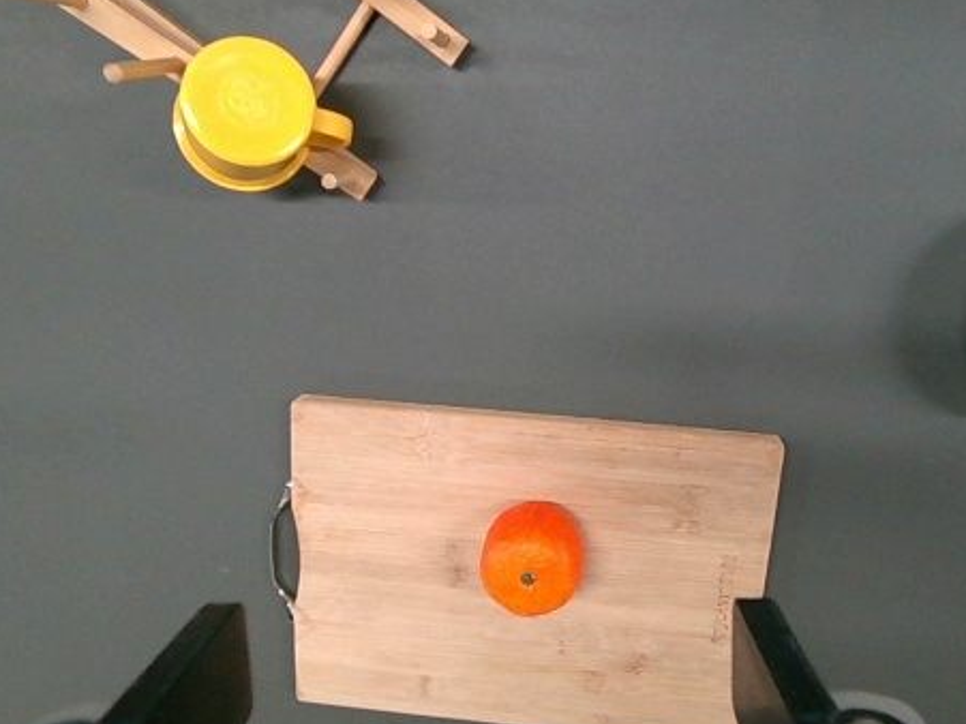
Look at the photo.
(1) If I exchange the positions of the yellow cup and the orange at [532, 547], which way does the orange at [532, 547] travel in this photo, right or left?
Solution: left
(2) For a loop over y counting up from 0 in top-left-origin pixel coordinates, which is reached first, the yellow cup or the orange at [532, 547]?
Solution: the yellow cup
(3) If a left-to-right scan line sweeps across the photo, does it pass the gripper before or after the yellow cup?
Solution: after
